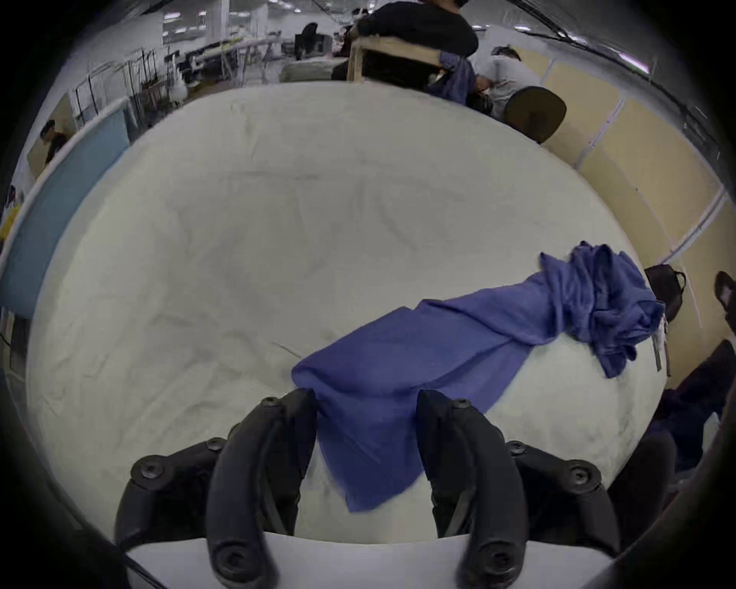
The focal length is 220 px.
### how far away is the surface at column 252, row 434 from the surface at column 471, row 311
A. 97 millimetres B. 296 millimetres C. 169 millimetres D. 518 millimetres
C.

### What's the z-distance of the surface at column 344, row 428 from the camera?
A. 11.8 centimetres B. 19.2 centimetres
A.

